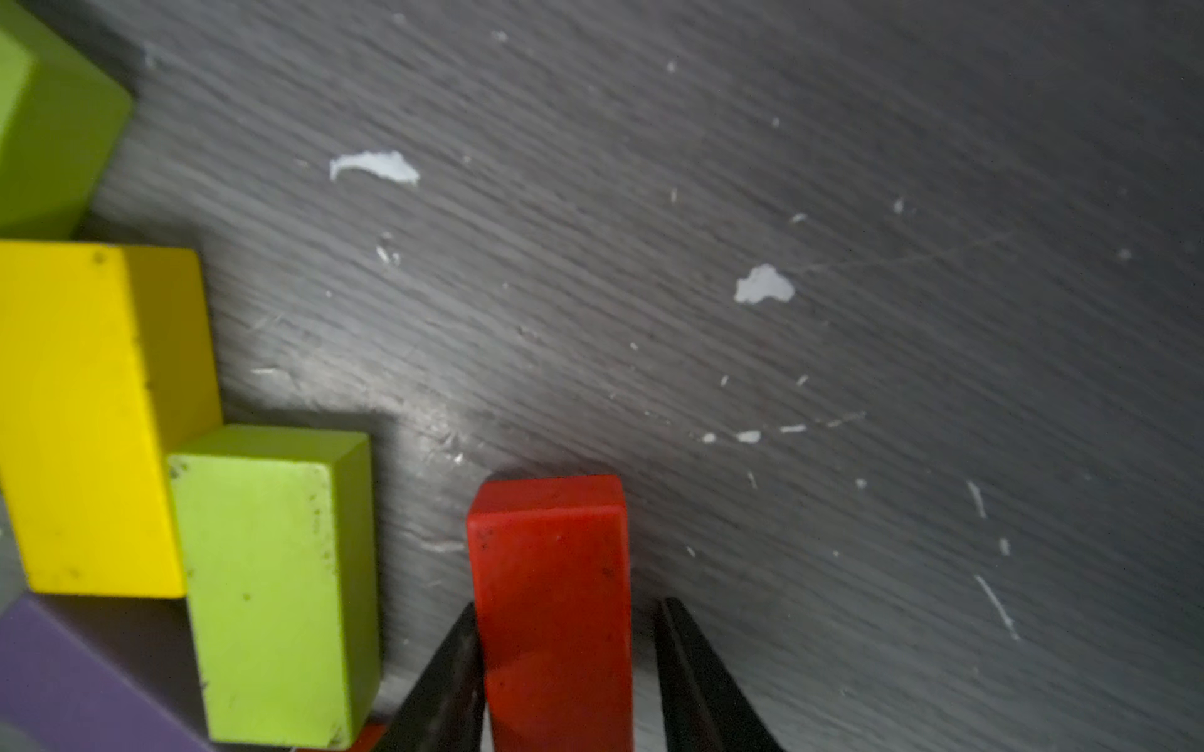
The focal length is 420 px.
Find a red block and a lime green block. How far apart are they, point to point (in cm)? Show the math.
Red block: at (545, 528), depth ≈ 7.1 cm
Lime green block: at (273, 489), depth ≈ 7.4 cm
Gap in the image plane ≈ 4.8 cm
Depth gap = 7.4 − 7.1 = 0.3 cm
Total distance = √(gap in the image plane² + depth gap²) = √(4.8² + 0.3²) = 4.8 cm
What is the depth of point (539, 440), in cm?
8.4
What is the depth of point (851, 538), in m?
0.088
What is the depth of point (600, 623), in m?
0.075
